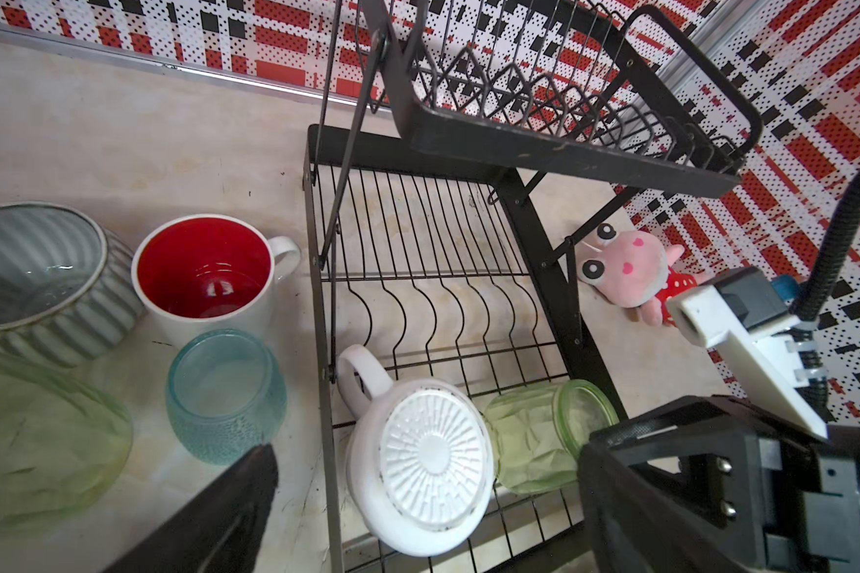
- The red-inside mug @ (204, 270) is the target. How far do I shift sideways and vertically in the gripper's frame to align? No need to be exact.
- Left by 186 mm, down by 34 mm.
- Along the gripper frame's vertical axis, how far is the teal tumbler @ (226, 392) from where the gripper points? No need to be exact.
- Down by 54 mm.
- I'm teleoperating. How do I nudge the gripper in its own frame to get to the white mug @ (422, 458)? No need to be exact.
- Left by 1 mm, down by 92 mm, forward by 67 mm.
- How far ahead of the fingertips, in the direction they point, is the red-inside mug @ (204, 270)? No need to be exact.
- 189 mm.
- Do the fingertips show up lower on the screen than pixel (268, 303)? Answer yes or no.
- Yes.
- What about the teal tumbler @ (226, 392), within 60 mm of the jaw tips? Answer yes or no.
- No.
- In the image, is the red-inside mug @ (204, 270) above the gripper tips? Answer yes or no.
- Yes.
